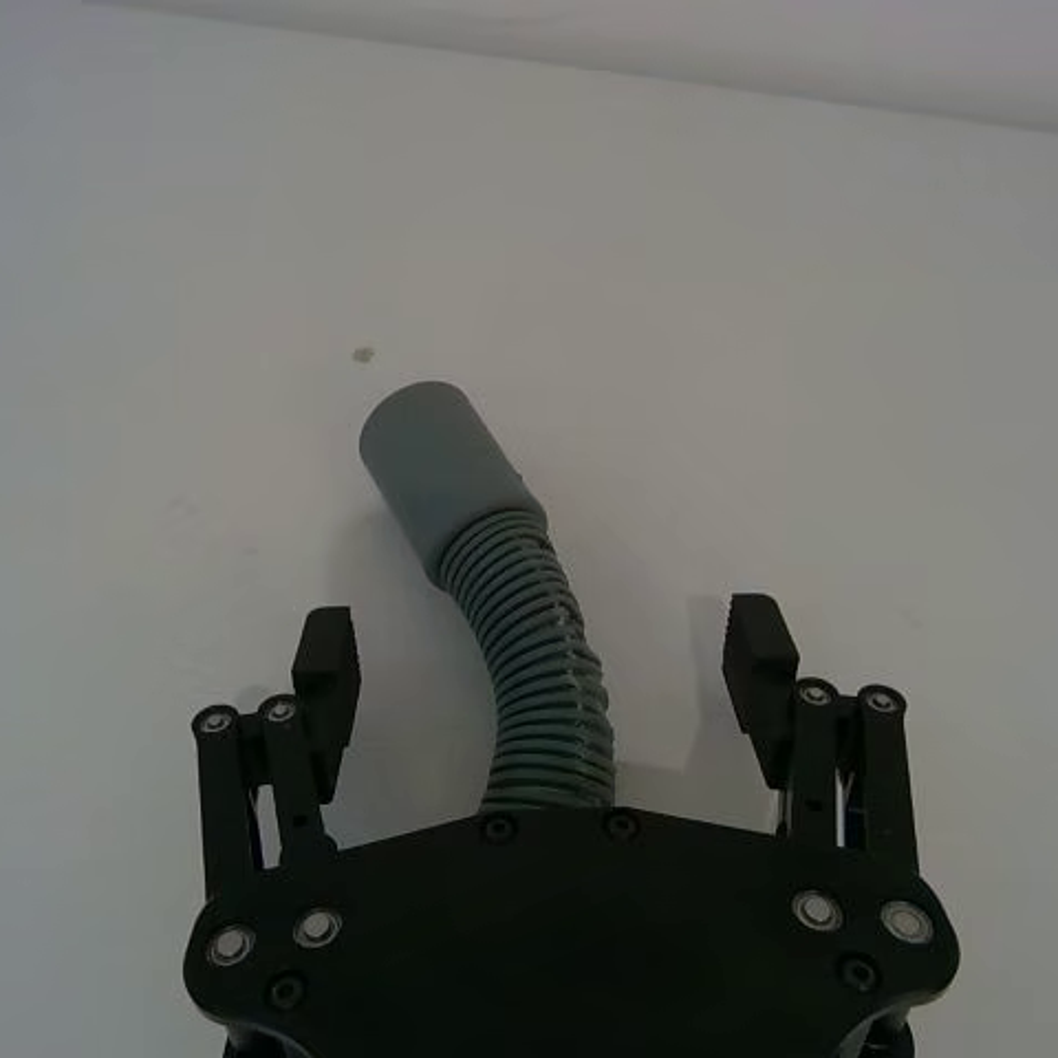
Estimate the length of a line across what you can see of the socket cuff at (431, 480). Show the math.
Real size ≈ 2.5 cm
Edge pixels: (389, 505), (496, 443)
Size in the image = √((496 − 389)² + (505 − 443)²) = 124 px
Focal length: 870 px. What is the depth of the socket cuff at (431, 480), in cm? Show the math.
Depth = focal length × real size / size in the image = 870 × 2.5 / 124 = 17.5 cm
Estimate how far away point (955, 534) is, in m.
0.189
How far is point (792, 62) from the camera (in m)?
0.308
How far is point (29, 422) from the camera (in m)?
0.210
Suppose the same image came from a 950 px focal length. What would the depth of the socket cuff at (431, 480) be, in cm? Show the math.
Depth = focal length × real size / size in the image = 950 × 2.5 / 124 = 19.2 cm
